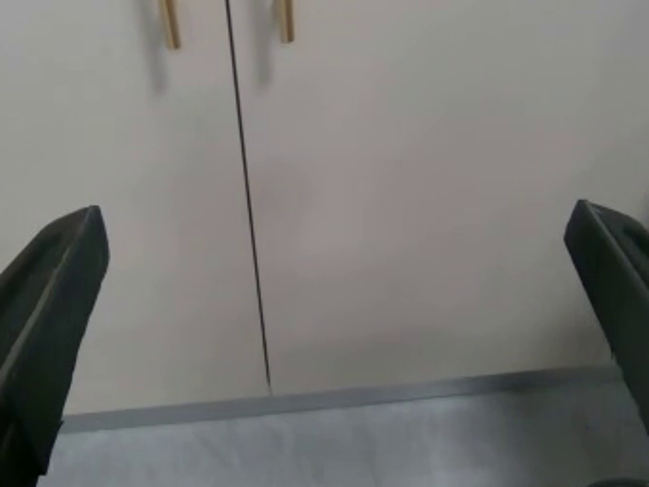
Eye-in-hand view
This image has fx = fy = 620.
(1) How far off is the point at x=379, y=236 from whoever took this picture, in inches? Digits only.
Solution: 23.9
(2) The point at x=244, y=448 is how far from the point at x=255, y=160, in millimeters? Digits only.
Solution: 436
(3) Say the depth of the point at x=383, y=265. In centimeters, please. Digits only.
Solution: 63.2
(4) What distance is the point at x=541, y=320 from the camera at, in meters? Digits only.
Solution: 0.722
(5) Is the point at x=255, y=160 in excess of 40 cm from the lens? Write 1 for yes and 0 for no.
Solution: 1
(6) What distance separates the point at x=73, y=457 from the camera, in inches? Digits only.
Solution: 30.9
